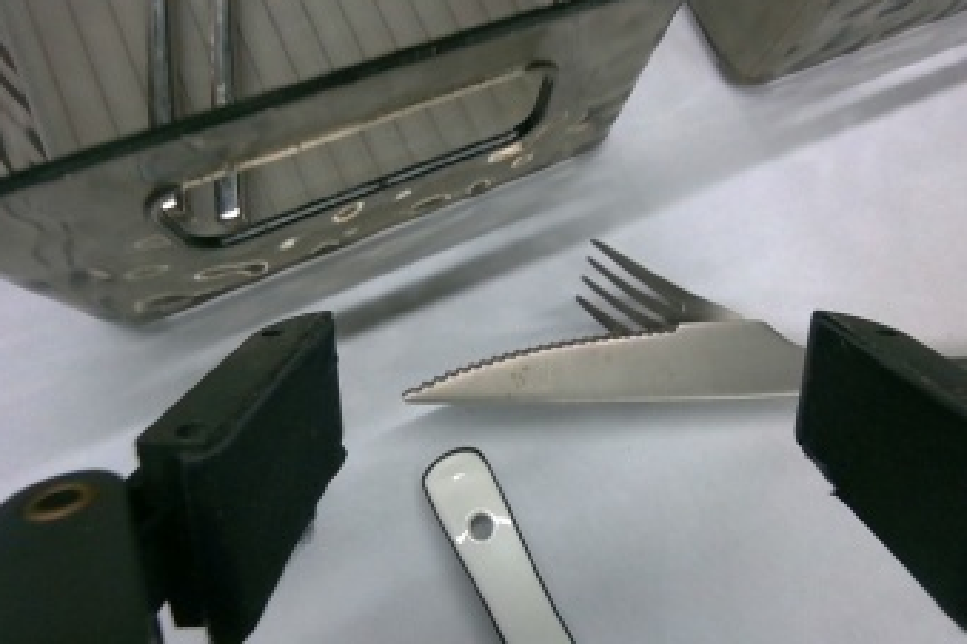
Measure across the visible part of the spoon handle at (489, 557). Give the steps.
Real span ≈ 1.6 cm
Edge pixels: (467, 569), (523, 541)
Span in pixels = √((523 − 467)² + (569 − 541)²) = 63 px
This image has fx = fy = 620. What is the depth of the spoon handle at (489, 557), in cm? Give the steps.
Distance from the camera = focal length × real span / span in pixels = 620 × 1.6 / 63 = 15.7 cm
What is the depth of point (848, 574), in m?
0.168
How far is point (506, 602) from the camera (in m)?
0.154
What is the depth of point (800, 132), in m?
0.200
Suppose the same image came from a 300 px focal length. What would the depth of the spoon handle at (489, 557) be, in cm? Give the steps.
Distance from the camera = focal length × real span / span in pixels = 300 × 1.6 / 63 = 7.6 cm
